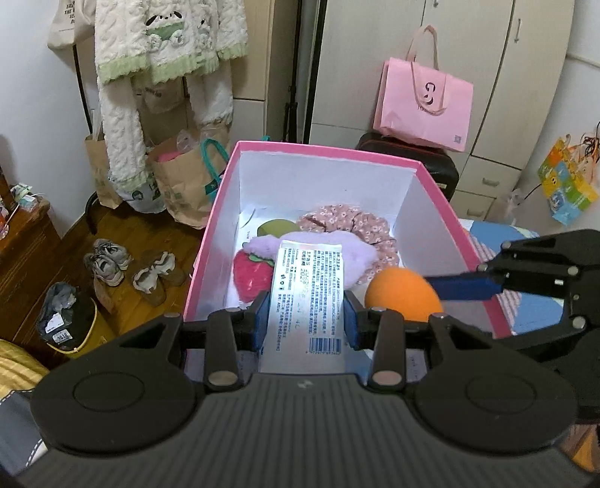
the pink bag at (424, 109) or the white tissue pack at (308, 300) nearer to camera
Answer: The white tissue pack
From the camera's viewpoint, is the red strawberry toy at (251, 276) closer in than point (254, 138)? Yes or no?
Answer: Yes
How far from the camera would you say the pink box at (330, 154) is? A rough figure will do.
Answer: About 11 inches
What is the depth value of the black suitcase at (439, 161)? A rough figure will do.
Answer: About 33 inches
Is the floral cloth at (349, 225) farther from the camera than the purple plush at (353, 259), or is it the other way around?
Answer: The floral cloth
